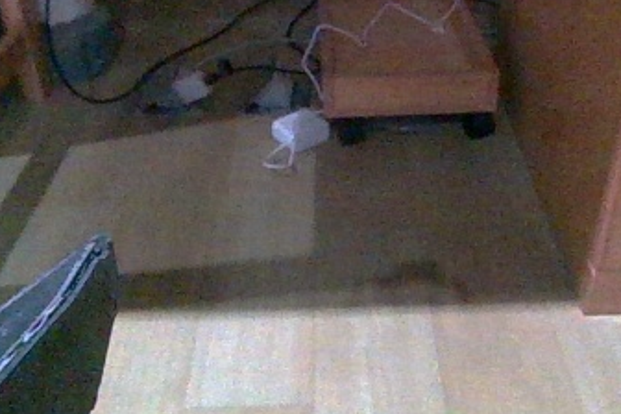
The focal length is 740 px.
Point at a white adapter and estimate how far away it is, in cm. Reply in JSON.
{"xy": [298, 130], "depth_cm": 107.5}
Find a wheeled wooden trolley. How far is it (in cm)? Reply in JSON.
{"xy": [457, 82], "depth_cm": 105.9}
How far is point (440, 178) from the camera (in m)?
1.01
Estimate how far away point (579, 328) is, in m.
0.79
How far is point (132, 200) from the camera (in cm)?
98.0
